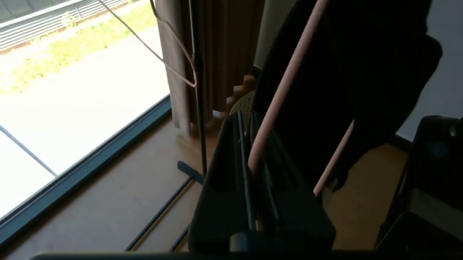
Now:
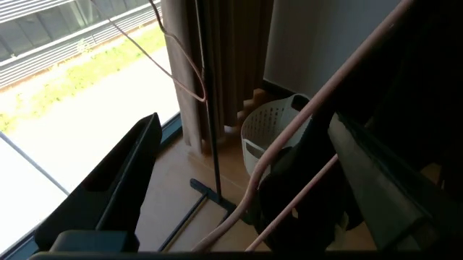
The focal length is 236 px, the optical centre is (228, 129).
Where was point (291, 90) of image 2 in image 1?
hidden
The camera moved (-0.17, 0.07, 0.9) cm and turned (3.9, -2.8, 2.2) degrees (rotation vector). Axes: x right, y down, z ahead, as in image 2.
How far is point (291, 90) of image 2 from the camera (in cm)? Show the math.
Match in image 1: hidden, so can't triangulate
Estimated depth ~ 175.3 cm
